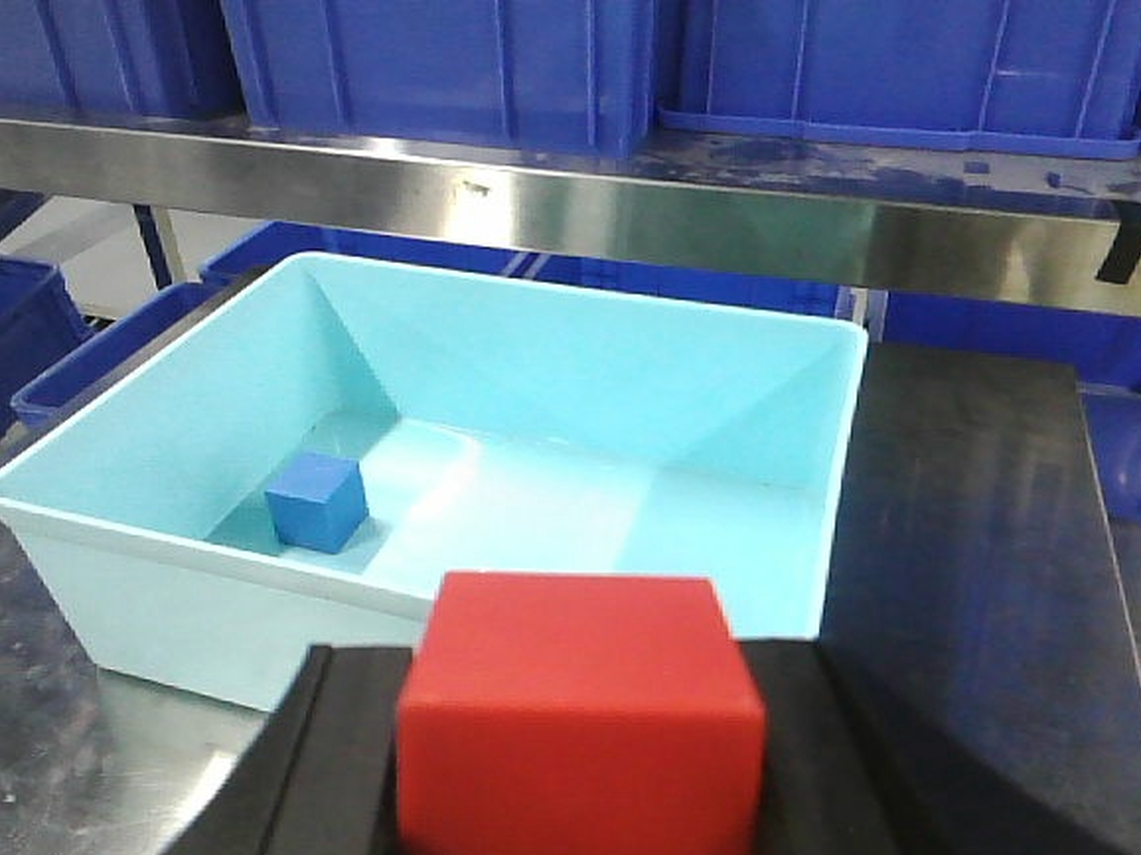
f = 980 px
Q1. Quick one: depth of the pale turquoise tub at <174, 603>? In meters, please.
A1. 0.379 m.

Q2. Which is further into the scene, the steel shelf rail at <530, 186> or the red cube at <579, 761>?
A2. The steel shelf rail.

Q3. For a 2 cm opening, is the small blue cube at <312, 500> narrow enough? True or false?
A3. False.

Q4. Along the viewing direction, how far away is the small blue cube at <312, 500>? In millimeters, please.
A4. 474 mm.

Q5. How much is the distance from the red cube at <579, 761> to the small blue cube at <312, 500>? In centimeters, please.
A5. 40.6 cm.

